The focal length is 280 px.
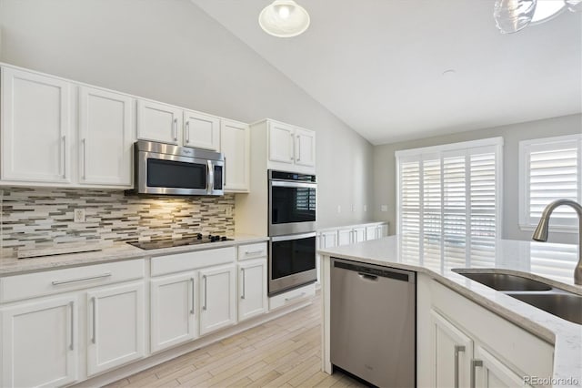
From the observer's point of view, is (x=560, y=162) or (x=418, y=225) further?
(x=418, y=225)

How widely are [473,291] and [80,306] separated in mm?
2222

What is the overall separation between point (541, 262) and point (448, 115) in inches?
130

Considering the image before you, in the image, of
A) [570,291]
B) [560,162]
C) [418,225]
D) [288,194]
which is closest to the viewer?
[570,291]

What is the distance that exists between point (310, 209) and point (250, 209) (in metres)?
0.72

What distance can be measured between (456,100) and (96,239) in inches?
178

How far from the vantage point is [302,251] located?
3.28 m

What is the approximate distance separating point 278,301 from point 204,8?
3.33 m

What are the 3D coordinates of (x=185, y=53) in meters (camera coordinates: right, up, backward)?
(-1.13, 1.50, -3.03)

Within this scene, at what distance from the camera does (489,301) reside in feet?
3.41

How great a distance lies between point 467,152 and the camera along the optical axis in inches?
180

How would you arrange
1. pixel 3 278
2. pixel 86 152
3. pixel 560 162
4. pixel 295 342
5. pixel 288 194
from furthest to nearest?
pixel 560 162 > pixel 288 194 > pixel 295 342 > pixel 86 152 > pixel 3 278

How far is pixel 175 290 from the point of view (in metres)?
2.26

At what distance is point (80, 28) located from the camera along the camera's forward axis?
2391mm

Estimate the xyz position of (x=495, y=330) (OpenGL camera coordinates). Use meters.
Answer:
(0.75, -0.50, -1.04)

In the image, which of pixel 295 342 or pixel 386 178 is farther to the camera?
pixel 386 178

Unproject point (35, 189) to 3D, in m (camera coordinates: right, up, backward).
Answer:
(-1.91, 0.03, -2.11)

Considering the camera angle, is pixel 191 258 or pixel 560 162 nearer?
pixel 191 258

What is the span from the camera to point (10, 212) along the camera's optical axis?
6.64ft

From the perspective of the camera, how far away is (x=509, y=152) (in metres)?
4.23

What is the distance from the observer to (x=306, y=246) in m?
3.32

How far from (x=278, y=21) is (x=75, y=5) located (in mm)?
1792

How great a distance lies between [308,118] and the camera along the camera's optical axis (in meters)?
4.37
